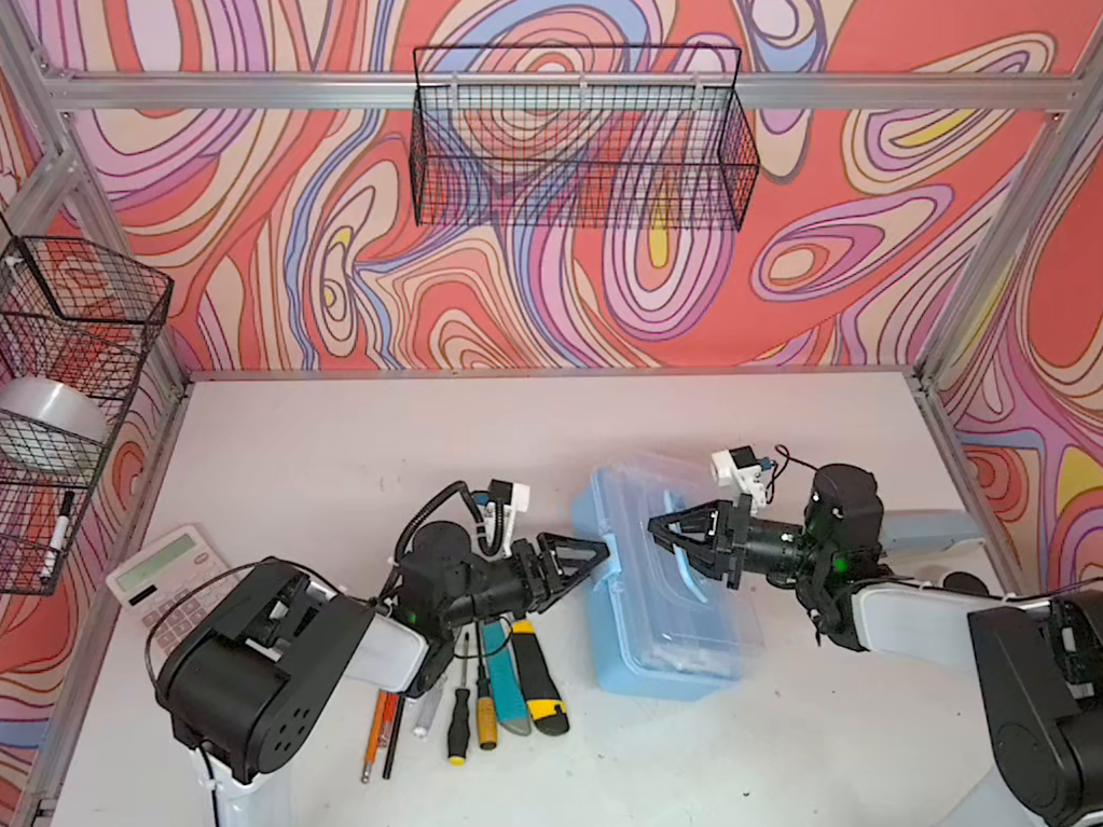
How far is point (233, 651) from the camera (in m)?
0.53
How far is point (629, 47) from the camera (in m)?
0.92
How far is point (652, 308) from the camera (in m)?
1.20
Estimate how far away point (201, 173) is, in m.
1.02
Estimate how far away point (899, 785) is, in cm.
82.5
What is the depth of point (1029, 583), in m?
1.05
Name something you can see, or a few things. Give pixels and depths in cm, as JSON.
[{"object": "yellow handled screwdriver", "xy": [487, 714], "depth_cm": 87.4}, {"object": "silver duct tape roll", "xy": [59, 428], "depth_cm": 71.4}]
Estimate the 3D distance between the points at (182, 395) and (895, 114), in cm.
108.4
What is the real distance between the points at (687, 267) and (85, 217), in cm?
81.7
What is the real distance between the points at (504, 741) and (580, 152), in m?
0.72
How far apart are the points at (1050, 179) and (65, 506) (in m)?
1.21
